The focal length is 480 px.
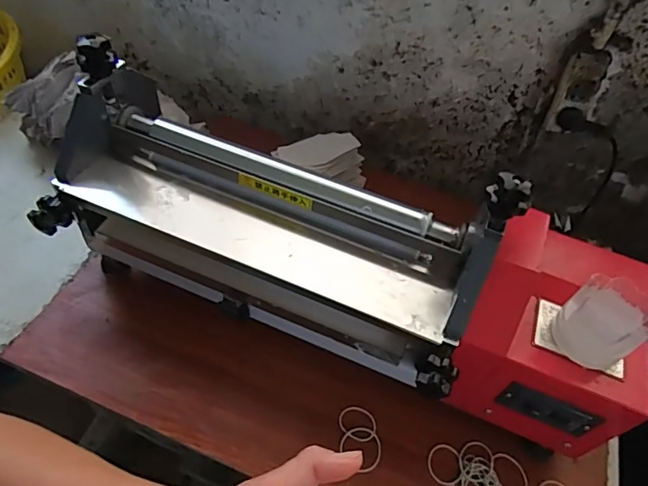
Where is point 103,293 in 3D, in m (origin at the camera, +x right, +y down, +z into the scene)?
(-0.342, 0.078, 0.750)

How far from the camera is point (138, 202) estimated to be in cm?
61.4

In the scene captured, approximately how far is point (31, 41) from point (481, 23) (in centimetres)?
110.6

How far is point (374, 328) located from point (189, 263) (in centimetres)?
24.3

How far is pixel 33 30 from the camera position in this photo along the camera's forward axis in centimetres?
121.4

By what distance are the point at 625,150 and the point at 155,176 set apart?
804 mm

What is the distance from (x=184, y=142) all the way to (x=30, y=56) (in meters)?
0.911

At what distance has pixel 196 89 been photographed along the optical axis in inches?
45.11

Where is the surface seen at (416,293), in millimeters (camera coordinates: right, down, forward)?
(107, 59, 556)

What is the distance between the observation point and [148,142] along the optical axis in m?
0.649

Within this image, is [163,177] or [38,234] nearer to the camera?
[163,177]

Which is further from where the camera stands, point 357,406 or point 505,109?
point 505,109

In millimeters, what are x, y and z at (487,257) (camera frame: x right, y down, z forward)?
(173, 15, 509)

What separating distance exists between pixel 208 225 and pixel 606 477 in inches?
24.02

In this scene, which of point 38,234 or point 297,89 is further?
point 297,89

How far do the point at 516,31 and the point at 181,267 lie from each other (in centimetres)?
65.3

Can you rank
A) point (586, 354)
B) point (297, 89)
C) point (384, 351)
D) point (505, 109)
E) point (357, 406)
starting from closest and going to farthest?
point (586, 354), point (384, 351), point (357, 406), point (505, 109), point (297, 89)

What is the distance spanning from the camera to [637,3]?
70.7cm

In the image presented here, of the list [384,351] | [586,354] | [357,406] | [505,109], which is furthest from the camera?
[505,109]

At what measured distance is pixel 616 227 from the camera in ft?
3.311

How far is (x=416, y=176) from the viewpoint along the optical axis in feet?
3.558

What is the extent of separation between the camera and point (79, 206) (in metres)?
0.624

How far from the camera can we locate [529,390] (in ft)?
1.779
